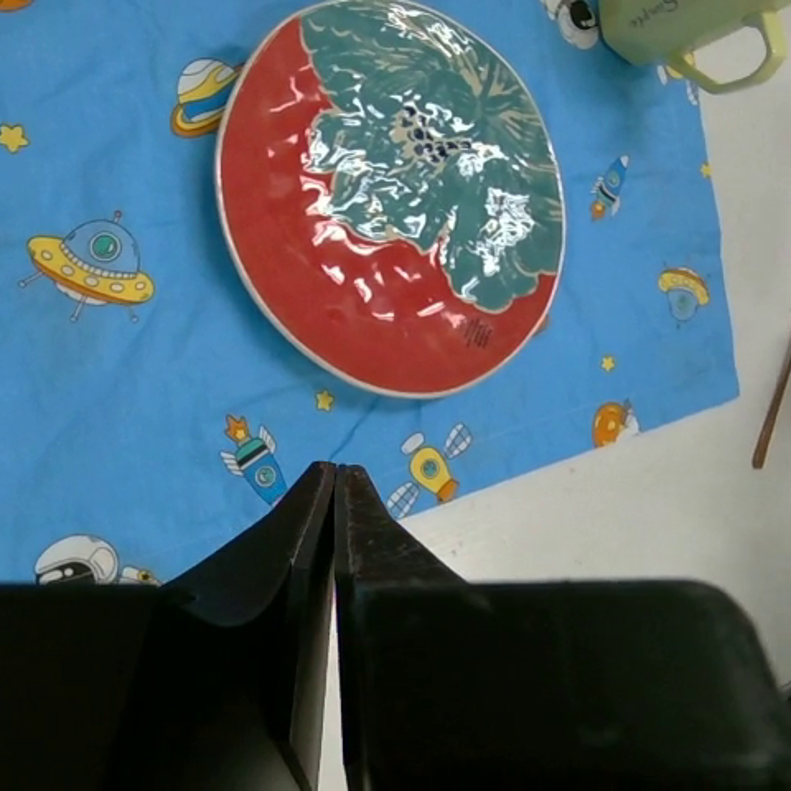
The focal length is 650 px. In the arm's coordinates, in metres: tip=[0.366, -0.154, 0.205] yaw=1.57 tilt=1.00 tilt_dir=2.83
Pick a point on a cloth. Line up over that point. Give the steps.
Cloth: pixel (55, 437)
Going straight down, the gripper lands at: (185, 452)
Gap right in the picture ≈ -0.059 m
Gap up in the picture ≈ 0.008 m
Picture right, in the arm's axes = (cos(yaw), sin(yaw)) = (cos(1.57), sin(1.57)) = (0.001, 1.000)
Picture up, in the arm's axes = (-sin(yaw), cos(yaw)) = (-1.000, 0.001)
Move = gap right · picture right + gap up · picture up = -0.059 · (0.001, 1.000) + 0.008 · (-1.000, 0.001) = (-0.008, -0.059) m
Target = tip + move = (0.366, -0.154) + (-0.008, -0.059) = (0.358, -0.213) m
Length of the move = √((-0.008)² + (-0.059)²) = 0.060 m
Lined up before moving (within 0.02 m)? 0.060 ≥ 0.02, so no
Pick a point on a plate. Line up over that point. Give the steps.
Plate: pixel (389, 188)
Going straight down, the gripper lands at: (185, 452)
Gap right in the picture ≈ 0.109 m
Gap up in the picture ≈ 0.146 m
Picture right, in the arm's axes = (cos(yaw), sin(yaw)) = (cos(1.57), sin(1.57)) = (0.001, 1.000)
Picture up, in the arm's axes = (-sin(yaw), cos(yaw)) = (-1.000, 0.001)
Move = gap right · picture right + gap up · picture up = 0.109 · (0.001, 1.000) + 0.146 · (-1.000, 0.001) = (-0.146, 0.109) m
Target = tip + move = (0.366, -0.154) + (-0.146, 0.109) = (0.220, -0.045) m
Length of the move = √((-0.146)² + 0.109²) = 0.182 m
Lined up before moving (within 0.02 m)? 0.182 ≥ 0.02, so no
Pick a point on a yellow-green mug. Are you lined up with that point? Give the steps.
Yellow-green mug: pixel (648, 32)
Going straight down, the gripper lands at: (185, 452)
Gap right in the picture ≈ 0.284 m
Gap up in the picture ≈ 0.267 m
Picture right, in the arm's axes = (cos(yaw), sin(yaw)) = (cos(1.57), sin(1.57)) = (0.001, 1.000)
Picture up, in the arm's axes = (-sin(yaw), cos(yaw)) = (-1.000, 0.001)
Move = gap right · picture right + gap up · picture up = 0.284 · (0.001, 1.000) + 0.267 · (-1.000, 0.001) = (-0.267, 0.284) m
Target = tip + move = (0.366, -0.154) + (-0.267, 0.284) = (0.099, 0.130) m
Length of the move = √((-0.267)² + 0.284²) = 0.390 m
Lined up (within 0.02 m)? 0.390 ≥ 0.02, so no
